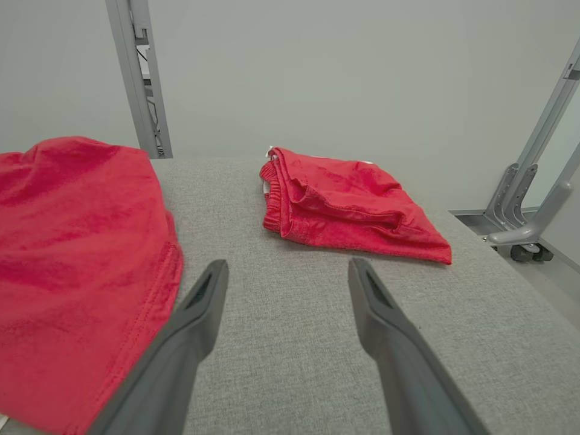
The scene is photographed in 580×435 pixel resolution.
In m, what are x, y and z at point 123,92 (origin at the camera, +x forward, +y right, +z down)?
(0.614, -0.339, -0.255)

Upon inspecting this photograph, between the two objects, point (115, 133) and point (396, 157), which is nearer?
point (115, 133)

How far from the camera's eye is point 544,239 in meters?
0.835

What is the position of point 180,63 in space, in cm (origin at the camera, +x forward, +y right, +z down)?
(61.8, -22.2, -31.0)

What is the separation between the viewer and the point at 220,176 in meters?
0.370

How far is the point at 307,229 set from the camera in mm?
242

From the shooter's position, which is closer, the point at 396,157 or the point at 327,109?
the point at 327,109

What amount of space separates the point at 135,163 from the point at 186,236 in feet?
0.291

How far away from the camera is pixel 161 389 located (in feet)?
0.188

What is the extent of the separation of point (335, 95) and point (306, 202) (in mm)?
550

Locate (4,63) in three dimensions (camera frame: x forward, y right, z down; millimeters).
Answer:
(542, -532, -290)

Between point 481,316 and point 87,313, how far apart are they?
262 millimetres

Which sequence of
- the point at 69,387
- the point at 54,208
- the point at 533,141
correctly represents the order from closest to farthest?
1. the point at 69,387
2. the point at 54,208
3. the point at 533,141

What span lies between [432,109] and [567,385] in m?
0.725

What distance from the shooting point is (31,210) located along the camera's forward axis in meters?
0.240

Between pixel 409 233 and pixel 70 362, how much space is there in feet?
0.799

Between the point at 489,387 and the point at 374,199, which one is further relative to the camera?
the point at 374,199

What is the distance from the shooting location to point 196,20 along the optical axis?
0.585m

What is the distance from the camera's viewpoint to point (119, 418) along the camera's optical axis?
5.0 centimetres

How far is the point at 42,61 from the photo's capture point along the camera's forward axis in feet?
1.822

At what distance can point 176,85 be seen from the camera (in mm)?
637

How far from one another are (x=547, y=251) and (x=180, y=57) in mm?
1084

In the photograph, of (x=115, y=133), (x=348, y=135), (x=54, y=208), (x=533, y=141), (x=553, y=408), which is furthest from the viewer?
(x=533, y=141)
